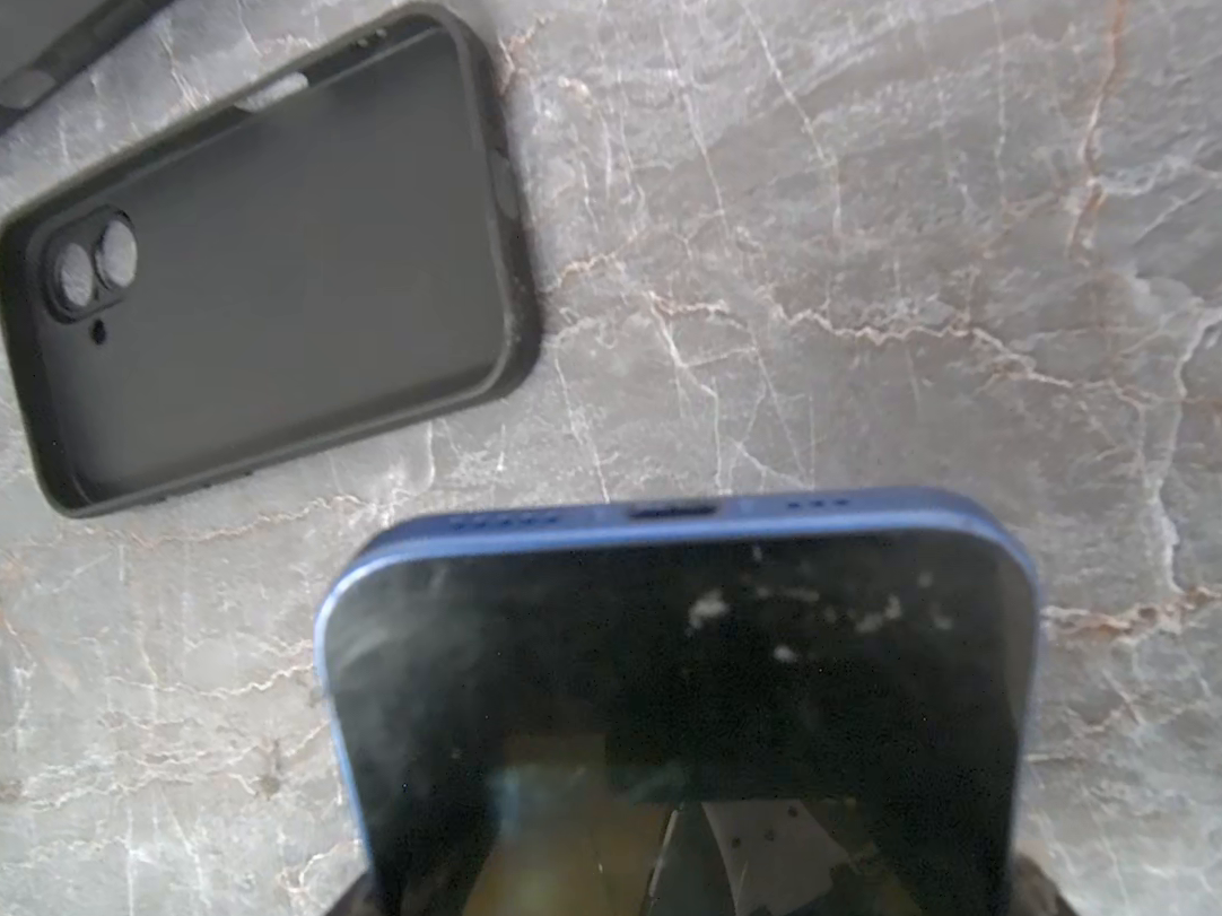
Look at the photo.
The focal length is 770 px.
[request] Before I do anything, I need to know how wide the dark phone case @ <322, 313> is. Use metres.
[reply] Close to 0.078m.
